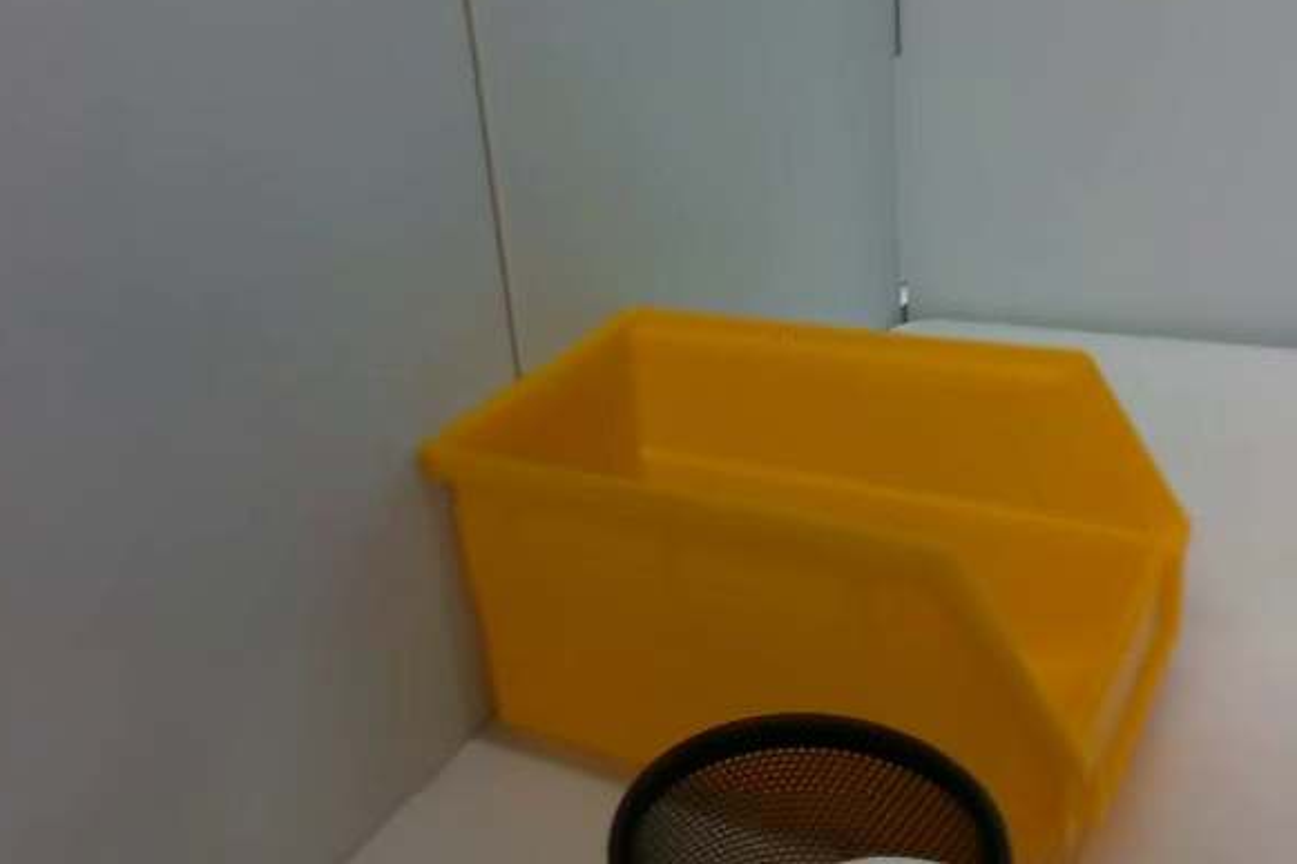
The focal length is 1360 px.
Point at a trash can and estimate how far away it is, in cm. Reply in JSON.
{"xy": [829, 554], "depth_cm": 37.6}
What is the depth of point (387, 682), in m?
0.454
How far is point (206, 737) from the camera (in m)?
0.387
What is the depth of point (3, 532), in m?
0.326
